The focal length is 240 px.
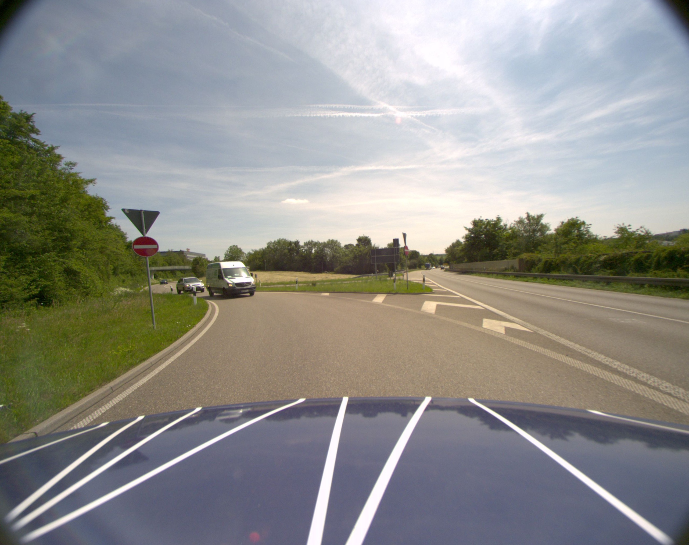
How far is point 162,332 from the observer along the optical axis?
6.91 meters

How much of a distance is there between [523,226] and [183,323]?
160 ft

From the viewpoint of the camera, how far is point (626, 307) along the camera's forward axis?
8628 millimetres

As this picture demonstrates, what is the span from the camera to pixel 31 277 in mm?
14128

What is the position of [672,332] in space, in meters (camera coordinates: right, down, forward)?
(7.47, 1.37, 5.50)

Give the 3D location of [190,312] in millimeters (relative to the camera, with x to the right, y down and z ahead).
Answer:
(-6652, 1717, 10607)

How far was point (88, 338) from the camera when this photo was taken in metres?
6.87

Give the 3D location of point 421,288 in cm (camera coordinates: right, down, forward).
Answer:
(512, 108, 1631)

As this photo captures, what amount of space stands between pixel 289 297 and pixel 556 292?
627 inches

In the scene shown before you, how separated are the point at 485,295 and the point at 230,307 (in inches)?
537

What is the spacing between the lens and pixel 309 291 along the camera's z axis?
57.8 feet

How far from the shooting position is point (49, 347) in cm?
552

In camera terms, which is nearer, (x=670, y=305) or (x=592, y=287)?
(x=670, y=305)

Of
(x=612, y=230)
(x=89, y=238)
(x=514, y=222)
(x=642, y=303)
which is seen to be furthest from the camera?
(x=514, y=222)

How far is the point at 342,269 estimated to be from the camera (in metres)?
63.1

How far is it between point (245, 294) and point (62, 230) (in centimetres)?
1345

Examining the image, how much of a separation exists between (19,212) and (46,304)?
561 cm

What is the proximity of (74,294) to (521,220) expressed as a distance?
173ft

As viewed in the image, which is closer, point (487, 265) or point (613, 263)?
point (613, 263)

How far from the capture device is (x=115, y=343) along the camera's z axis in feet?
20.3

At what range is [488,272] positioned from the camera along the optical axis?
3416cm

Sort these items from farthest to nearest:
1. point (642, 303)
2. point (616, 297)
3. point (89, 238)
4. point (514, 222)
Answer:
1. point (514, 222)
2. point (89, 238)
3. point (616, 297)
4. point (642, 303)

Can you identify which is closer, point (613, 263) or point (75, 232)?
point (613, 263)
